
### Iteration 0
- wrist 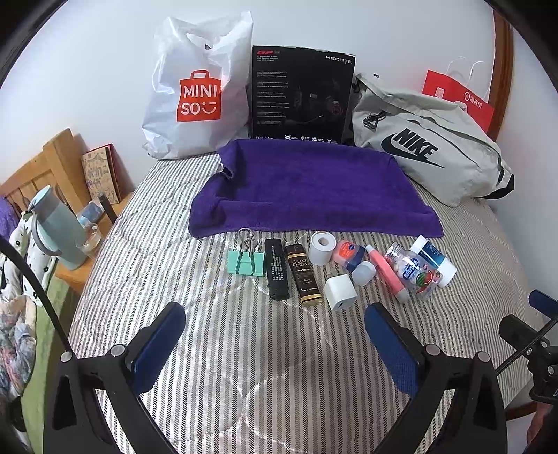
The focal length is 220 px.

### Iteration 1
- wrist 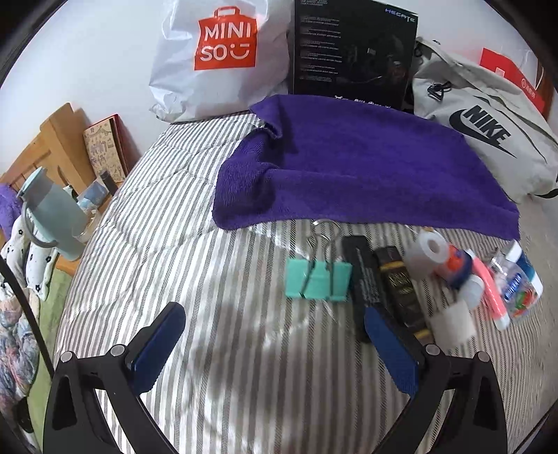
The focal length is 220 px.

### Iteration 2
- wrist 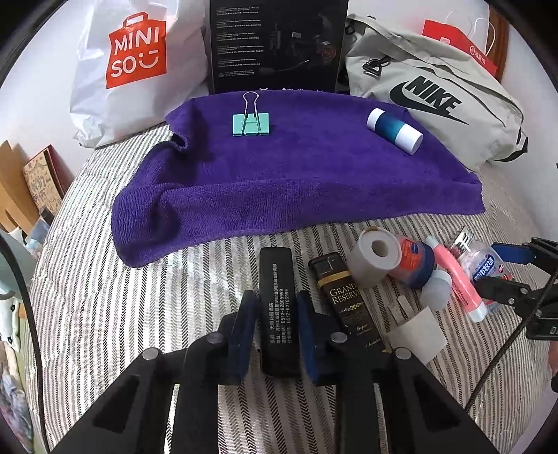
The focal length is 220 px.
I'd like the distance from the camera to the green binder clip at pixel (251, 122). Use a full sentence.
The picture puts the green binder clip at pixel (251, 122) at a depth of 21.5 centimeters.
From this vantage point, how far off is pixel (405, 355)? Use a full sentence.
Pixel (405, 355) is at a depth of 6.1 centimeters.
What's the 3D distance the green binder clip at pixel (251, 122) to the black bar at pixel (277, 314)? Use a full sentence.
distance from the green binder clip at pixel (251, 122) to the black bar at pixel (277, 314) is roughly 20.5 centimeters
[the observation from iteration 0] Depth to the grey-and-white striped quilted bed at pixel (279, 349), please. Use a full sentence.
The grey-and-white striped quilted bed at pixel (279, 349) appears at a camera distance of 18.6 centimeters.
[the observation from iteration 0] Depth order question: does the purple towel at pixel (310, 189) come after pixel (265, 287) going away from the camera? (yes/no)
yes
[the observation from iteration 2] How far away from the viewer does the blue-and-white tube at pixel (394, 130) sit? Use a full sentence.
Along the camera's viewing axis, the blue-and-white tube at pixel (394, 130) is 21.6 centimeters out.
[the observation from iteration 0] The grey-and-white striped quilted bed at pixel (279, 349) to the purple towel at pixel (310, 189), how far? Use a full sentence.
The Euclidean distance from the grey-and-white striped quilted bed at pixel (279, 349) to the purple towel at pixel (310, 189) measures 25.0 centimeters.
